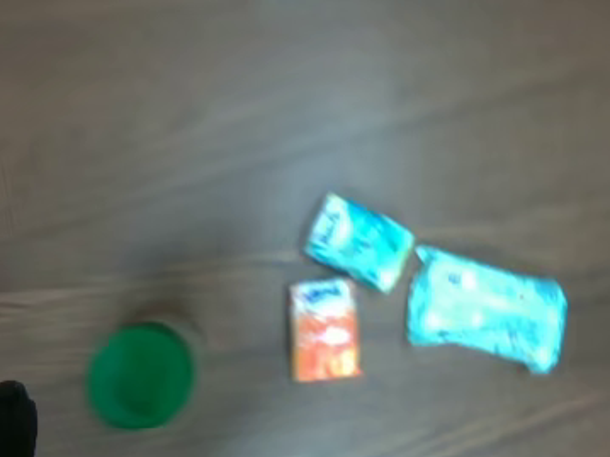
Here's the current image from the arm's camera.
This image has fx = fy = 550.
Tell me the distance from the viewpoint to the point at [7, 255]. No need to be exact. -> 43cm
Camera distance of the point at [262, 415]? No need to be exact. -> 44cm
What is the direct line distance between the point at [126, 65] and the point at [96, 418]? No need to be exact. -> 28cm
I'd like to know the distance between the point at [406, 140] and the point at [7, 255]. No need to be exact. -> 33cm
